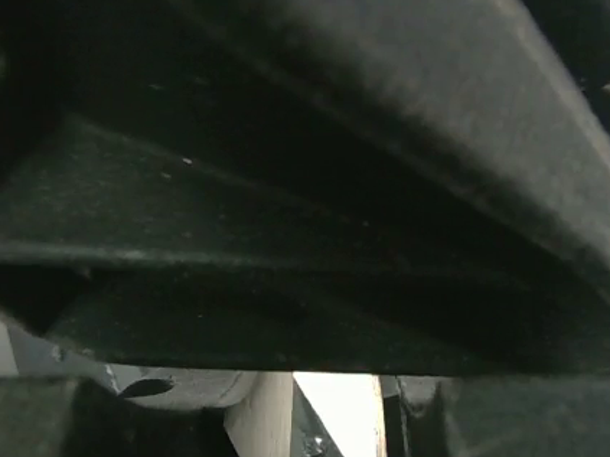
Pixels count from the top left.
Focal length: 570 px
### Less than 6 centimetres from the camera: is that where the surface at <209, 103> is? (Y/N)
Y

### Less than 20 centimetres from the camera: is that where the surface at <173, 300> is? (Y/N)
Y

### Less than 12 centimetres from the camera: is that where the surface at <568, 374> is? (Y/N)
Y

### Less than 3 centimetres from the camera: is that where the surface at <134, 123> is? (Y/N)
N

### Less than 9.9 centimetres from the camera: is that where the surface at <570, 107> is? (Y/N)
Y

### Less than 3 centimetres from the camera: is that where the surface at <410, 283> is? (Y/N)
N

